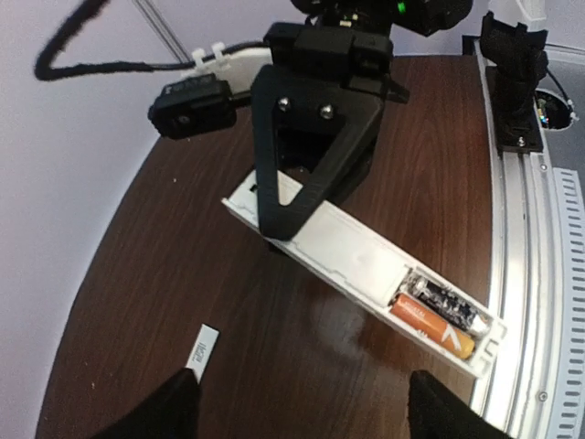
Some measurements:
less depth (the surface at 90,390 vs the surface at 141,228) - The surface at 90,390.
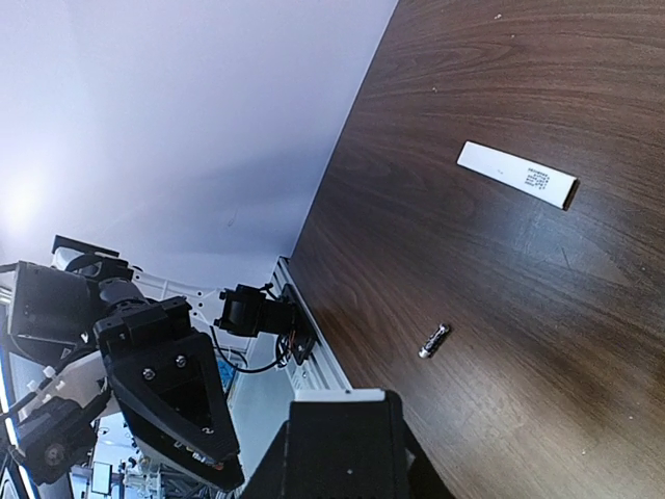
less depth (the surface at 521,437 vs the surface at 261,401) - The surface at 521,437.
